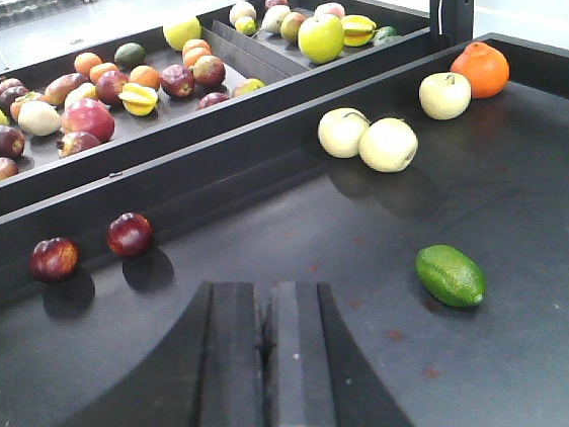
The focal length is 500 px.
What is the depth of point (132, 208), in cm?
81.6
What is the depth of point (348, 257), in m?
0.639
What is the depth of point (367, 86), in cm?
89.9
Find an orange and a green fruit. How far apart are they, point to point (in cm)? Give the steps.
Orange: pixel (480, 62), depth ≈ 86.9 cm
Green fruit: pixel (453, 278), depth ≈ 52.1 cm
Difference across the image ≈ 35.8 cm
Depth difference = 86.9 - 52.1 = 34.8 cm
Straight-line distance = sqrt(difference across the image^2 + depth difference^2) = sqrt(35.8^2 + 34.8^2) = 49.9 cm
